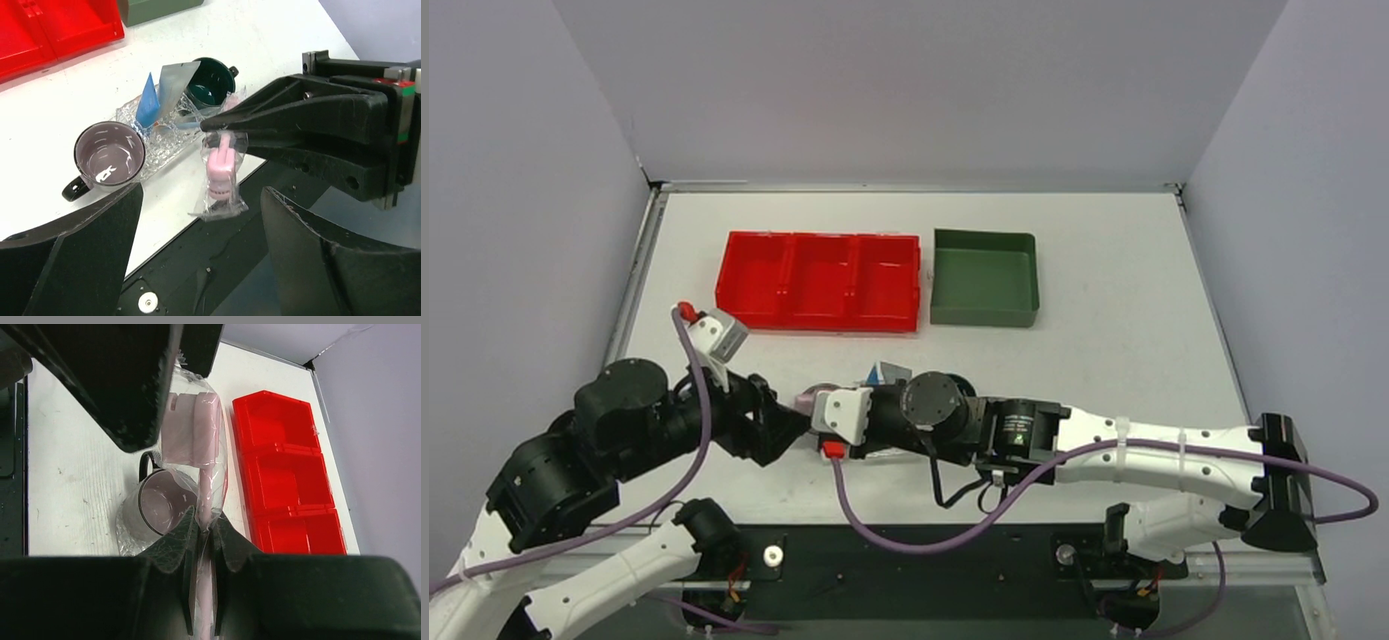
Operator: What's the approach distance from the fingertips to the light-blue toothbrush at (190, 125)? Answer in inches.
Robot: 8.2 inches
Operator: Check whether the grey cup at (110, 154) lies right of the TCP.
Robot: No
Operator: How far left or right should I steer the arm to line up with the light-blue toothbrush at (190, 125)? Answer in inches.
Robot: Left 1.0 inches
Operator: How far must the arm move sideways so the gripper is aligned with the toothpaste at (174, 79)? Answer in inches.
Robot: Left 1.6 inches
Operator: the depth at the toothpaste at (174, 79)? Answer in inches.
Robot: 12.9 inches
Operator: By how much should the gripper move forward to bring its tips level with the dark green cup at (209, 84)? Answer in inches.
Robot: 13.3 inches
